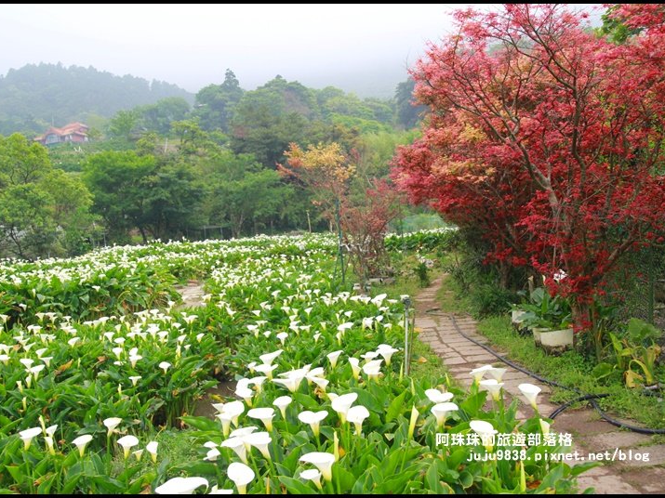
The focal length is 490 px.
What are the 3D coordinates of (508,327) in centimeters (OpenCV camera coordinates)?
(210, 94, 599)

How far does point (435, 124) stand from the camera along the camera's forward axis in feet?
28.3

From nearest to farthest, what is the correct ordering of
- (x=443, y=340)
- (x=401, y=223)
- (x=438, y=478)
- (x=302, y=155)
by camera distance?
1. (x=438, y=478)
2. (x=443, y=340)
3. (x=401, y=223)
4. (x=302, y=155)

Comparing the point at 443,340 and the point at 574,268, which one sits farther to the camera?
the point at 443,340

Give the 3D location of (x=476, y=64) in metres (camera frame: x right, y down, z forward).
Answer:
(1.50, -1.93, 5.21)

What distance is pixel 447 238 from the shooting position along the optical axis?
34.6ft

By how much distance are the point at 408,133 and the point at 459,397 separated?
33.2m

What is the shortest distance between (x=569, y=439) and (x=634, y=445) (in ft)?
2.73

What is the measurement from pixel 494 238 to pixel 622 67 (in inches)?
142

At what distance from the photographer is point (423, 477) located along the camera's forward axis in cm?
216

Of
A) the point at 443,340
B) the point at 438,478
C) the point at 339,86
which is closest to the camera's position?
the point at 438,478

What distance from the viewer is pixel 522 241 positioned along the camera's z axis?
22.8 ft

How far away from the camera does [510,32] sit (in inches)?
182

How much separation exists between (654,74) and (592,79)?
81 cm

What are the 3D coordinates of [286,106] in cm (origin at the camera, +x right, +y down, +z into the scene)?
(-536, -1677, 5793)

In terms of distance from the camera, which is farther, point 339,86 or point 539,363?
point 339,86

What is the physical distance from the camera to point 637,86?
4007 millimetres

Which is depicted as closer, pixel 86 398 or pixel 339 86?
pixel 86 398

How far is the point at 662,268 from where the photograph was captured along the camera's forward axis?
4.71m

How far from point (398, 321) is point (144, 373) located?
2.61 meters

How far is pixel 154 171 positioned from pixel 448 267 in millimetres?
18716

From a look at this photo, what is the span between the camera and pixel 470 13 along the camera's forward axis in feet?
14.9

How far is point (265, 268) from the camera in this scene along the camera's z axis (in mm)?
10875
